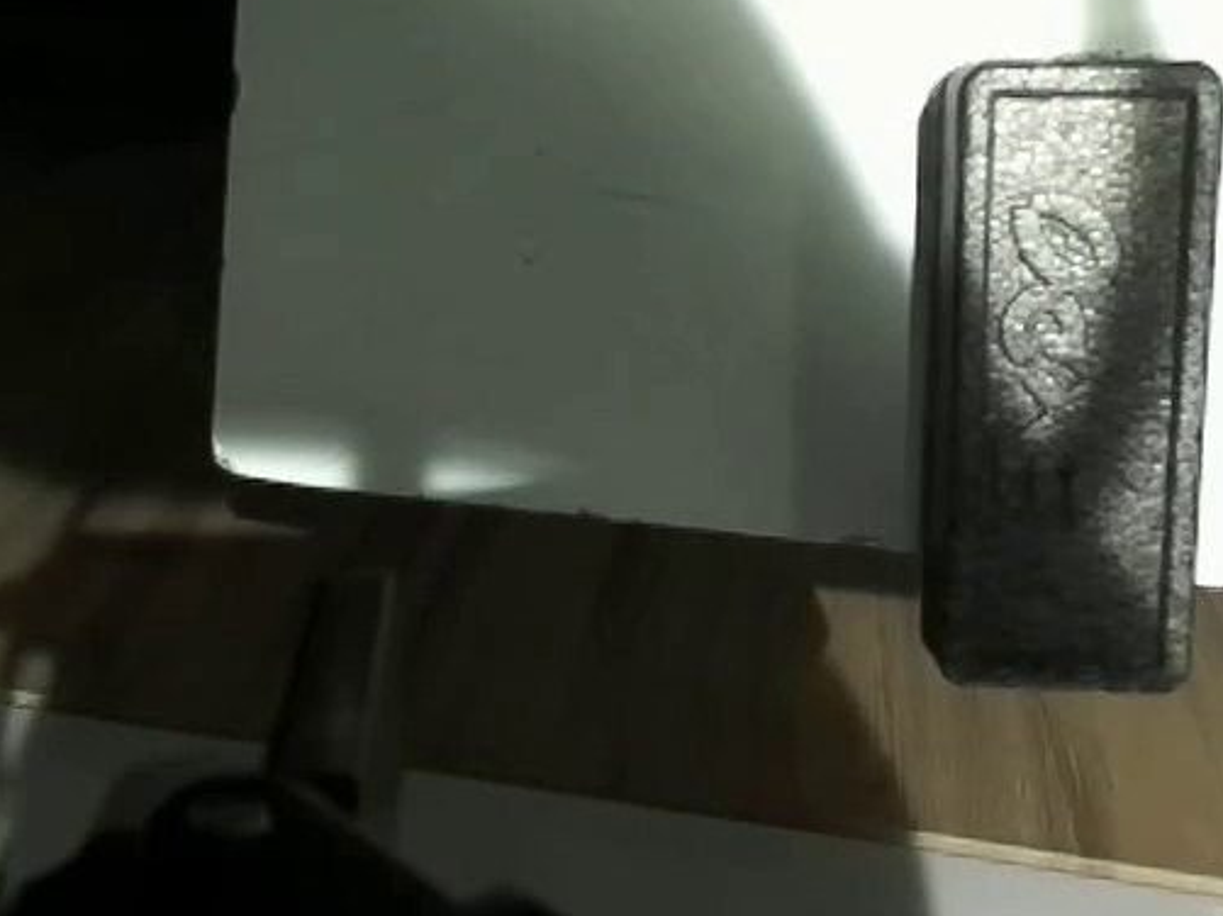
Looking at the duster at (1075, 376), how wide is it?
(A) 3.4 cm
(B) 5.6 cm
B
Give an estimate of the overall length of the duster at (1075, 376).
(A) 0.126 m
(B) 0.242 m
A
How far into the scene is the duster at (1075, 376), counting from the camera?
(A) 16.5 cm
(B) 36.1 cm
B
